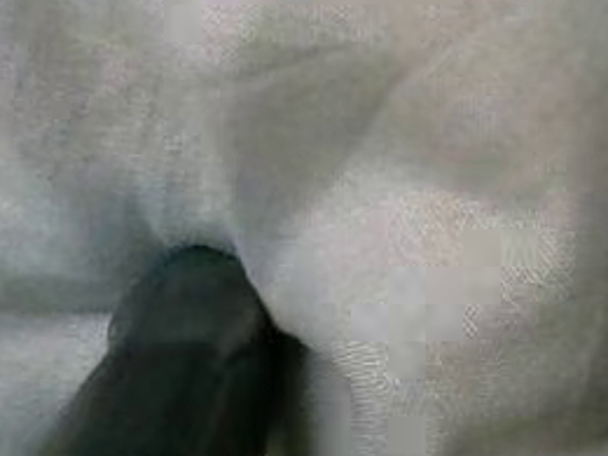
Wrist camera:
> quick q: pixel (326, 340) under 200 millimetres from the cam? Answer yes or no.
yes
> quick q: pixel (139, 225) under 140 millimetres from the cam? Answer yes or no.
yes
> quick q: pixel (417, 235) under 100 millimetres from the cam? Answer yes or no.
yes
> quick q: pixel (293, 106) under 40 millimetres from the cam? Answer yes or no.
no
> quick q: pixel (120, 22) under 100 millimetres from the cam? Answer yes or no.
yes
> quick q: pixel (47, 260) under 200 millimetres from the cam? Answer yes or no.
yes
